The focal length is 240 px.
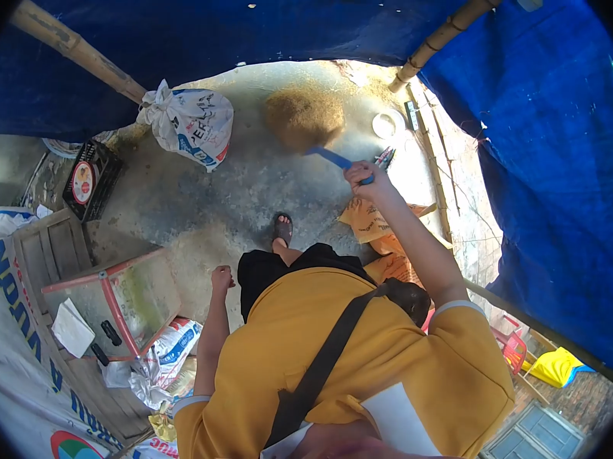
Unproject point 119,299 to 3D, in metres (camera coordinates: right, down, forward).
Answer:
(-0.853, 0.321, 0.792)

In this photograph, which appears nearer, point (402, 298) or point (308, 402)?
point (308, 402)

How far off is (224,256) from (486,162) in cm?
140.4

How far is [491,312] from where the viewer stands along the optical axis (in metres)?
1.745

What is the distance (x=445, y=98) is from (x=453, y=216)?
2.842ft

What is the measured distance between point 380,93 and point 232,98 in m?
0.914

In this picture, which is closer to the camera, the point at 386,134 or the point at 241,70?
the point at 241,70

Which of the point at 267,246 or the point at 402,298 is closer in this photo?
the point at 402,298

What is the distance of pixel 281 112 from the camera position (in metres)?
1.139

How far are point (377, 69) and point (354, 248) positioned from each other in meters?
1.184

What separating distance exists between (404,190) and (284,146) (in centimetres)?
73.3

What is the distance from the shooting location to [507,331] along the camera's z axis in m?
1.874

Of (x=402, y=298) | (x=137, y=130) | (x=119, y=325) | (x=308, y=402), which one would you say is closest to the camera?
(x=308, y=402)

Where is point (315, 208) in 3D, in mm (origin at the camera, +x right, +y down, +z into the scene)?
(52, -118, 1293)

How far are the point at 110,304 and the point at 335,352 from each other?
884 millimetres

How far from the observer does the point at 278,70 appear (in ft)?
3.769

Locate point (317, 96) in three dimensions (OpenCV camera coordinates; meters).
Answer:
(0.067, -0.754, 1.186)

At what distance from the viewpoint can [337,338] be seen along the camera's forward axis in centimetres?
23.1

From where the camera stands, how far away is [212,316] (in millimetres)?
489

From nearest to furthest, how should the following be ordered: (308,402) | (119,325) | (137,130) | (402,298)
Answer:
1. (308,402)
2. (402,298)
3. (119,325)
4. (137,130)

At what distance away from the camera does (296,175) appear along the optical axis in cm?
126.6

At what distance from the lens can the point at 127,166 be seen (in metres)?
1.093

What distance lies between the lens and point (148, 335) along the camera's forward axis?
2.734 ft
